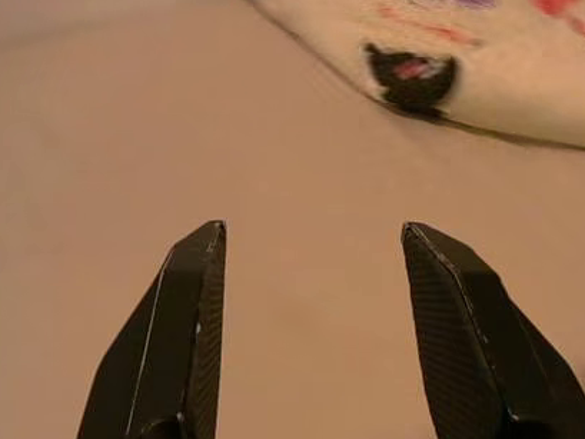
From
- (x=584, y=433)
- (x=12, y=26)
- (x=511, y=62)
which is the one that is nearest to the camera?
(x=584, y=433)

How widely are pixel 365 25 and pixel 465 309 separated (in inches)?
32.82

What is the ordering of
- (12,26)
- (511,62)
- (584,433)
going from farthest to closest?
1. (12,26)
2. (511,62)
3. (584,433)

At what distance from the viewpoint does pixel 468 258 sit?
9.4cm

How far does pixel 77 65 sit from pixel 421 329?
868mm

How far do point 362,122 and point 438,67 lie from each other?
119 mm

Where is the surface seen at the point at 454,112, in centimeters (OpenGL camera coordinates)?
(20.9, 13.9, -74.6)

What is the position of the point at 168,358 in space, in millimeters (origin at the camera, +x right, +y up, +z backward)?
(-16, -18, -76)

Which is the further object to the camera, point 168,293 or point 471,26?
point 471,26

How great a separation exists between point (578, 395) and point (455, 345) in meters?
0.017

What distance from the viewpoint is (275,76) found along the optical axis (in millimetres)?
830

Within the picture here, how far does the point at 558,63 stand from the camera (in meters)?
0.740

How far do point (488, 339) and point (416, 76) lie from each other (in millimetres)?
712

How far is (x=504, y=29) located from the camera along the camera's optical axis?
0.879 meters

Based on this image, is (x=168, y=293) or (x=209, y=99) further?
(x=209, y=99)

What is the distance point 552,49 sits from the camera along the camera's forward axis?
2.480 feet

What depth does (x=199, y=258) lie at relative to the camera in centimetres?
9.3

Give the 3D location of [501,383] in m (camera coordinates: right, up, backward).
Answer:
(0.025, -0.020, -0.074)

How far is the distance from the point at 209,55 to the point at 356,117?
26.6 centimetres

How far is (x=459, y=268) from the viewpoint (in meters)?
0.091

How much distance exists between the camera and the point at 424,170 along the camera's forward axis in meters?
0.695

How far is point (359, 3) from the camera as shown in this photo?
2.969ft

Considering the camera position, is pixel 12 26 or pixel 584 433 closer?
pixel 584 433
